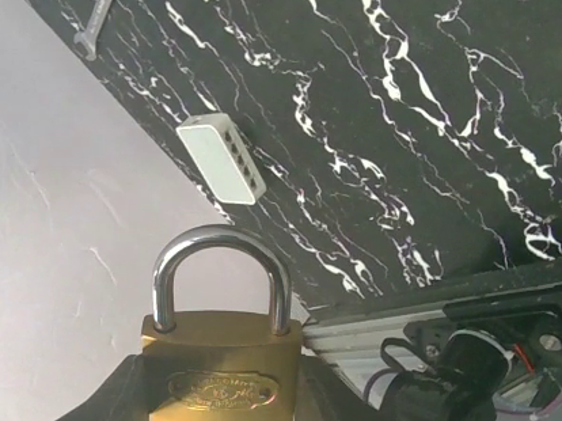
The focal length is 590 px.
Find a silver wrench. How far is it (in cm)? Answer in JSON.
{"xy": [88, 40], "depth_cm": 66.5}
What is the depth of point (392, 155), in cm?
49.6
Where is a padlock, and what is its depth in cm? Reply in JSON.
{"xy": [220, 352], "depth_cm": 13.6}
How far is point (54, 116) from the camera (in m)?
0.76
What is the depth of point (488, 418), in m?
0.53
